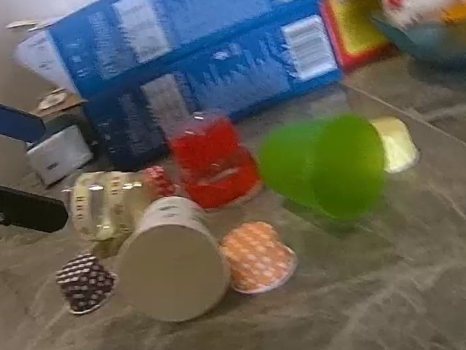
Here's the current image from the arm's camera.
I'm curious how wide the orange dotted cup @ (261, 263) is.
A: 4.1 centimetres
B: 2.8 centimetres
A
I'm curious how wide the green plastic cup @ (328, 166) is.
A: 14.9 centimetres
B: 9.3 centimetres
B
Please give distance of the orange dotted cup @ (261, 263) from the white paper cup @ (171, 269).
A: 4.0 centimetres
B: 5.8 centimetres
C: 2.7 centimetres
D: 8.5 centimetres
B
